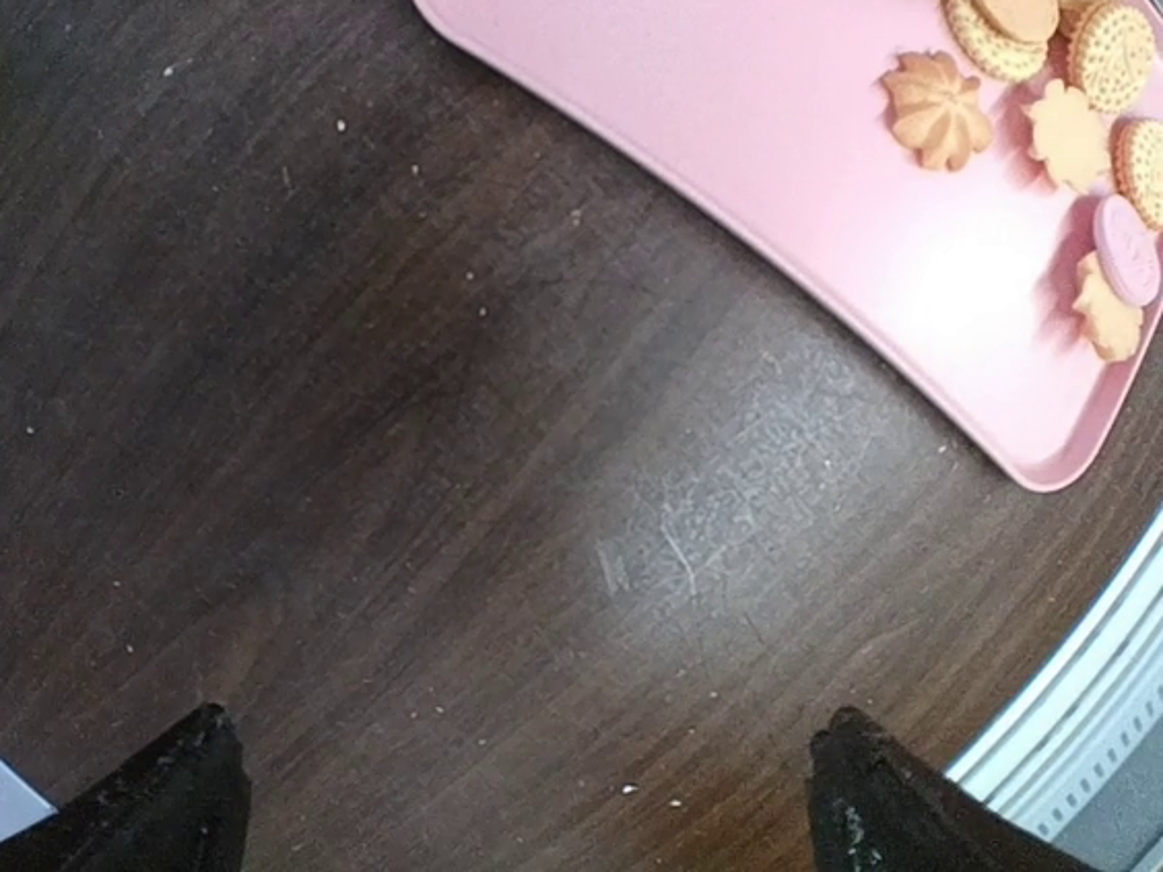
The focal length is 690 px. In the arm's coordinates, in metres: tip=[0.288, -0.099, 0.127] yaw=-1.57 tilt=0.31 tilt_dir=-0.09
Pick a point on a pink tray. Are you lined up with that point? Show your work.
Pink tray: pixel (720, 42)
Going straight down, the gripper lands at: (517, 524)
Offset right in the picture ≈ 0.063 m
Offset up in the picture ≈ 0.152 m
Picture right, in the arm's axes = (cos(yaw), sin(yaw)) = (cos(-1.57), sin(-1.57)) = (0.001, -1.000)
Picture up, in the arm's axes = (-sin(yaw), cos(yaw)) = (1.000, 0.001)
Move = offset right * picture right + offset up * picture up = 0.063 * (0.001, -1.000) + 0.152 * (1.000, 0.001) = (0.152, -0.063) m
Goal = tip + move = (0.288, -0.099) + (0.152, -0.063) = (0.440, -0.162) m
Distance to move = sqrt(0.152^2 + (-0.063)^2) = 0.165 m
Lined up (within 0.02 m)? 0.165 >= 0.02, so no
